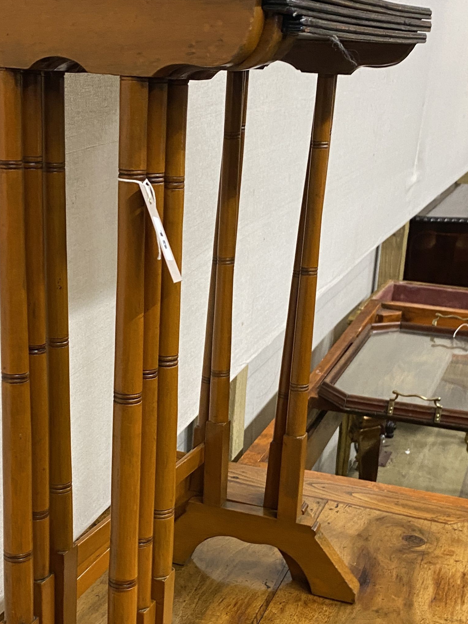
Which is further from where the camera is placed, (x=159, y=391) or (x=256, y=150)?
(x=256, y=150)

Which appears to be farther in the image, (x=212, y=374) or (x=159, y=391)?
(x=212, y=374)

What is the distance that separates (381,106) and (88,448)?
46.9 inches

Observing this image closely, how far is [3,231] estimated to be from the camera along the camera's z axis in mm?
608

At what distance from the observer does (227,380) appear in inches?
39.9

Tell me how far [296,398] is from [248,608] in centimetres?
23

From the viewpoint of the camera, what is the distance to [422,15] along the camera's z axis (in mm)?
836

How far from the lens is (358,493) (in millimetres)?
1265

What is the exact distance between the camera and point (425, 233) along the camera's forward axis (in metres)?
2.77

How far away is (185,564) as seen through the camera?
1065 mm

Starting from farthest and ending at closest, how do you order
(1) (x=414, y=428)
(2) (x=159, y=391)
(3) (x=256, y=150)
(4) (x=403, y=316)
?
1. (1) (x=414, y=428)
2. (4) (x=403, y=316)
3. (3) (x=256, y=150)
4. (2) (x=159, y=391)

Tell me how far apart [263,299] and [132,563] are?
0.82 metres

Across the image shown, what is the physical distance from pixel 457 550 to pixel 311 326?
0.38m

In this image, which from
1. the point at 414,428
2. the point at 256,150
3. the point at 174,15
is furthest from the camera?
the point at 414,428

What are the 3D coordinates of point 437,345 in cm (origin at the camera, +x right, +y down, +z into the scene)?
(40, 7, 190)

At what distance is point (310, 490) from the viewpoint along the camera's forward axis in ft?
4.18

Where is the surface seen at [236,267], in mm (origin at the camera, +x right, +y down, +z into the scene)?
(3, -58, 1271)

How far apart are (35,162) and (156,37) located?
0.13 m

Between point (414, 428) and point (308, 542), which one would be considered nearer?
point (308, 542)

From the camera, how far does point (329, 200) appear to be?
1650 millimetres

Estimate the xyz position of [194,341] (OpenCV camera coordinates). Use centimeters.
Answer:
(-5, 4, 120)

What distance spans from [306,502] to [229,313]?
362 millimetres

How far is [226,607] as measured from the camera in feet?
3.25
